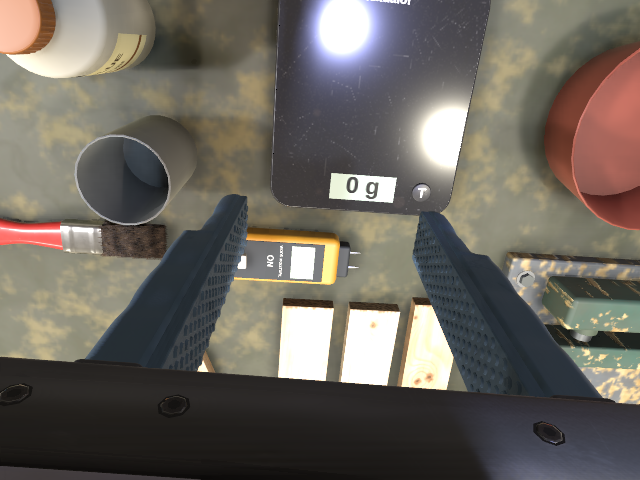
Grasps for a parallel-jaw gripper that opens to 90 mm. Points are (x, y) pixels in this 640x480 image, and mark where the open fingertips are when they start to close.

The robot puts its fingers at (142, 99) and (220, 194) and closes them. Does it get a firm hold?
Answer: No

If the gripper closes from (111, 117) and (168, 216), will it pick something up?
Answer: Yes

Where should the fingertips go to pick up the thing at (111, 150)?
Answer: [[94, 123], [176, 214]]

